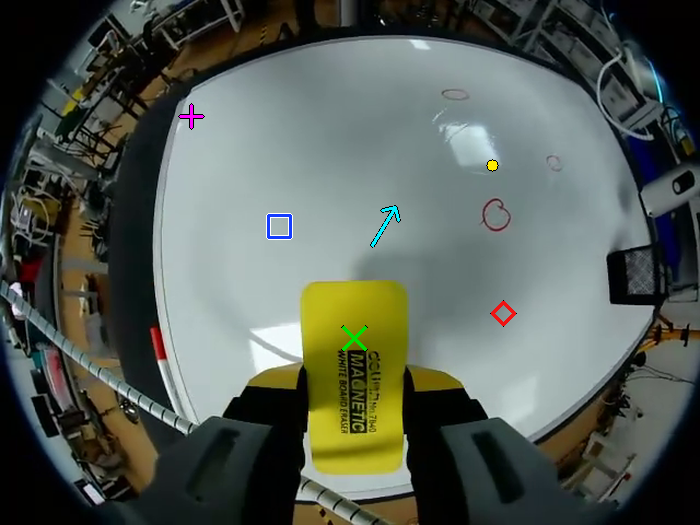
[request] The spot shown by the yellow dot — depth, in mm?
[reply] ~186 mm
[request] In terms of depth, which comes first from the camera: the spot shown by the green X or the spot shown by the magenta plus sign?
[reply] the spot shown by the green X
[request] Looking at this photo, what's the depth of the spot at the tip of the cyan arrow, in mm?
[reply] ~184 mm
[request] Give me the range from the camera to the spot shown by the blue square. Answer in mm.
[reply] ~186 mm
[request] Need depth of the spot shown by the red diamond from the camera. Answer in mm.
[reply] ~173 mm
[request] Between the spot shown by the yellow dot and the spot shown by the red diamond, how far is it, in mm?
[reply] ~144 mm
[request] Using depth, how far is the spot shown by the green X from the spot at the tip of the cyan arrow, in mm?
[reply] ~125 mm
